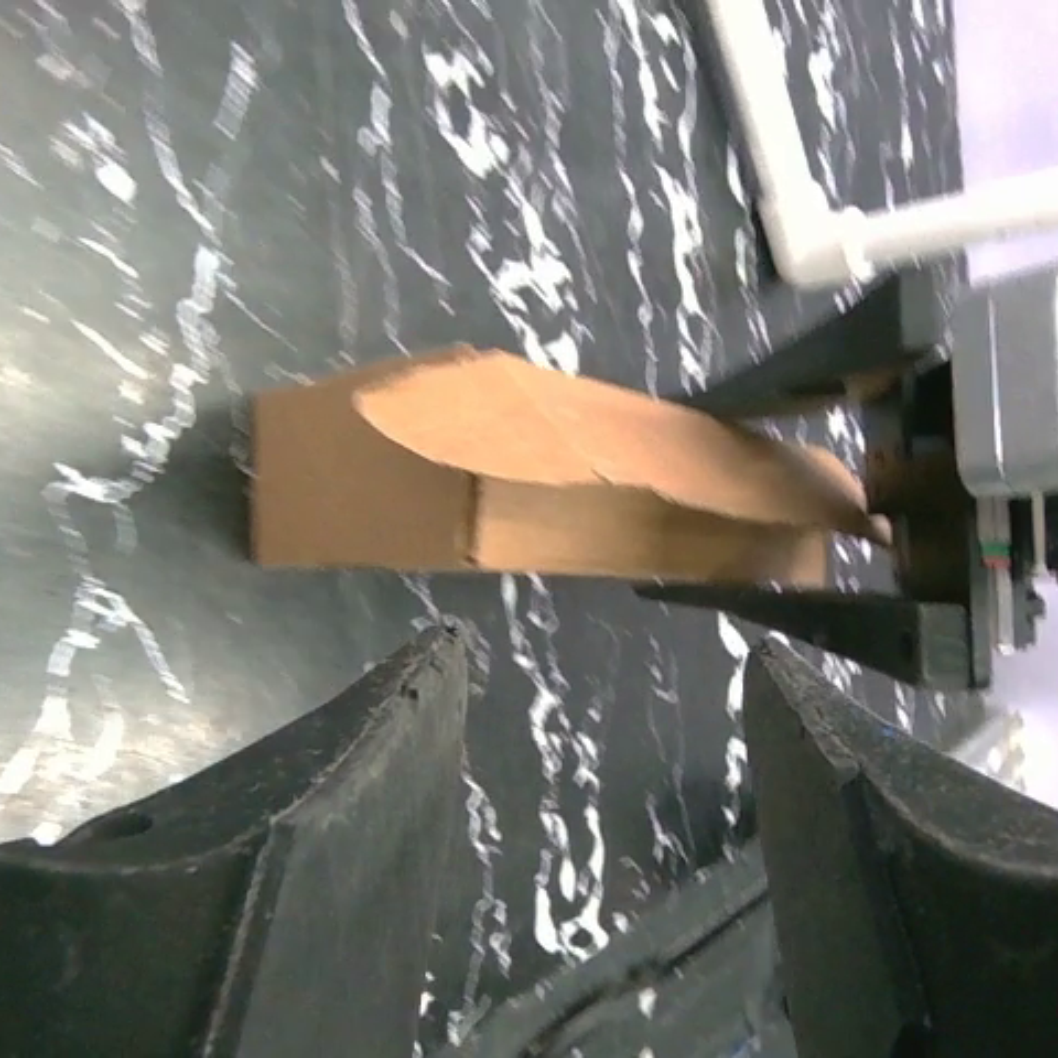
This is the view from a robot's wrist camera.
<question>I need the length of the box. (in inches)</question>
<answer>Approximately 7.5 inches.</answer>
<question>Is the box's width under 4 inches?</question>
<answer>Yes.</answer>
<question>distance from camera to the box? (in inches)</question>
<answer>Approximately 8.3 inches.</answer>
